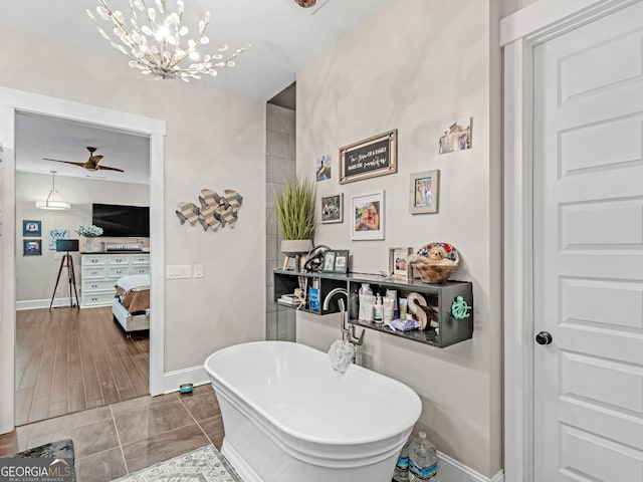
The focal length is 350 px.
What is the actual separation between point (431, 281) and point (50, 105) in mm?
2929

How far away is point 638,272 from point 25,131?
235 inches

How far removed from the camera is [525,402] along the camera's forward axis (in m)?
1.70

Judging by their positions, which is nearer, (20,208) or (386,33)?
(386,33)

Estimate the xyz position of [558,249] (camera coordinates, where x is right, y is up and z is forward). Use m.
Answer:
(1.10, -0.04, 1.63)

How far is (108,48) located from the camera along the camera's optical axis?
2.73 meters

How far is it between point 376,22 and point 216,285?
2.55 m

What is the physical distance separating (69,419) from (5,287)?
1067 millimetres

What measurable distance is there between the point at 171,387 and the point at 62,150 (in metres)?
4.26

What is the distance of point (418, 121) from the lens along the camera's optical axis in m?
2.03

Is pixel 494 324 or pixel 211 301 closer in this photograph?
pixel 494 324

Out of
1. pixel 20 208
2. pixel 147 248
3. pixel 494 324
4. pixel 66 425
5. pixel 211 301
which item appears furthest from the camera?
pixel 147 248

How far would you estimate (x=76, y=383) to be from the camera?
10.7 ft

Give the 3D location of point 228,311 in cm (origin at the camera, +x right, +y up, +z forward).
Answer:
(-91, -69, 343)

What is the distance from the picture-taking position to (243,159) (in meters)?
3.55

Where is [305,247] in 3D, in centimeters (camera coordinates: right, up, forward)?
(-12, -5, 272)

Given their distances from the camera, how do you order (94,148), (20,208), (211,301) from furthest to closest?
(20,208)
(94,148)
(211,301)

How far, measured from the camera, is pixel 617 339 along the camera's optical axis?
1457 millimetres

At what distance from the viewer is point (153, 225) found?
3.02 metres

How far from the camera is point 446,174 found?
6.17 feet

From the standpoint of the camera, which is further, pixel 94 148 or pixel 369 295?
pixel 94 148

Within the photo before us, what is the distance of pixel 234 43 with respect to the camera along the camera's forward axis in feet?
8.70

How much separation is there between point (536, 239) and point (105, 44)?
3225 millimetres
